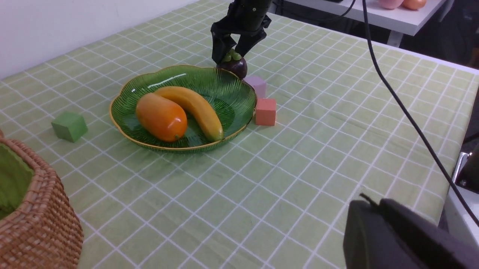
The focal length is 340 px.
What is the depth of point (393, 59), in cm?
78.9
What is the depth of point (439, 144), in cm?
56.4
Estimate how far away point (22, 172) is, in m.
0.369
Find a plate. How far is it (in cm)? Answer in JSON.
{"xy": [228, 93], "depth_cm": 64.3}
